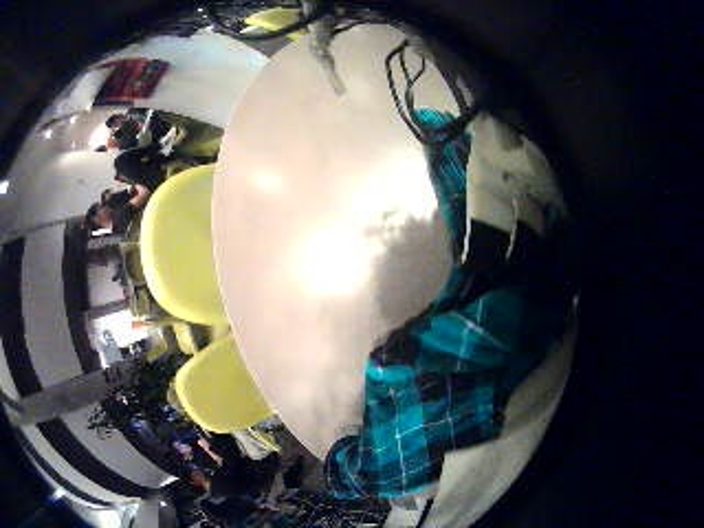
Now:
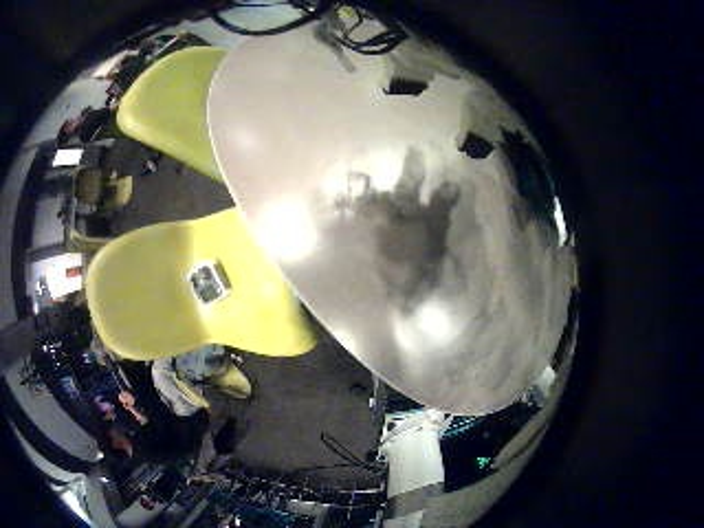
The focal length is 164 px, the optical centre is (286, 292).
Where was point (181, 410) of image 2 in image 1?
[254, 454]
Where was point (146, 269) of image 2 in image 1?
[221, 369]
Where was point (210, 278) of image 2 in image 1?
hidden
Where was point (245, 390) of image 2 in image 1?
hidden
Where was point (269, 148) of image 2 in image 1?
[296, 412]
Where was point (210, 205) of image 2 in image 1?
hidden
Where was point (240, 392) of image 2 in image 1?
hidden
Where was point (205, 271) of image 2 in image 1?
hidden
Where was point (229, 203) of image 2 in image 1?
hidden
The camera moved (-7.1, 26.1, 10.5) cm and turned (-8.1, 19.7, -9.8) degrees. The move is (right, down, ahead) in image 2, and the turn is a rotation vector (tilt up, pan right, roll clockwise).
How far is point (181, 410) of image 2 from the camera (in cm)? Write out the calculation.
In image 1: (254, 454)
Lens distortion: too large to triangulate
Depth by eye ≈ 78.0 cm
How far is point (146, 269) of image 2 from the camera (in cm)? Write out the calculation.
In image 1: (221, 369)
Lens distortion: too large to triangulate
Depth by eye ≈ 44.7 cm
